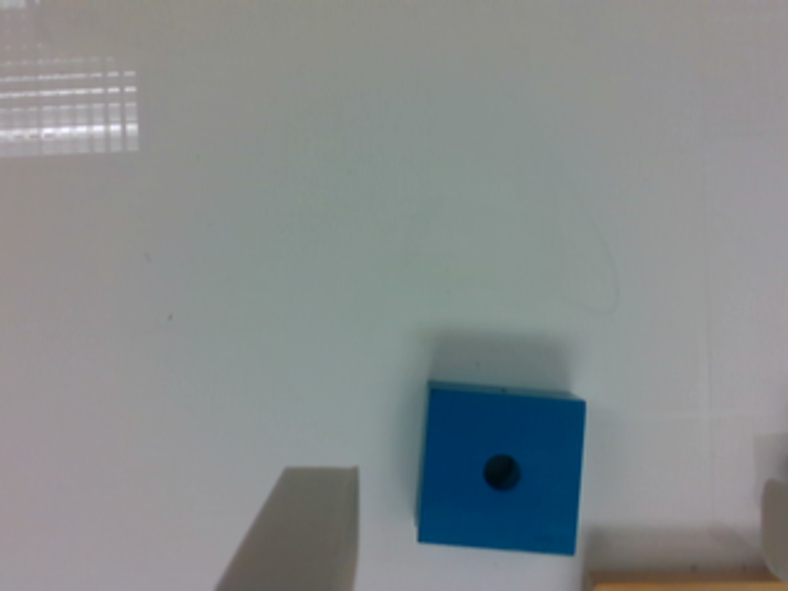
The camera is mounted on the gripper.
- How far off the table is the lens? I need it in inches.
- Approx. 14 inches
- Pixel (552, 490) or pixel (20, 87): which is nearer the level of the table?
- Pixel (20, 87)
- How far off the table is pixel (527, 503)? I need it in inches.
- Approx. 1 inch
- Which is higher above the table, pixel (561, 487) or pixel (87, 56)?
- Pixel (561, 487)
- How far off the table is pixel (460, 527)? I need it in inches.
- Approx. 1 inch
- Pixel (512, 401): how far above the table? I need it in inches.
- Approx. 1 inch
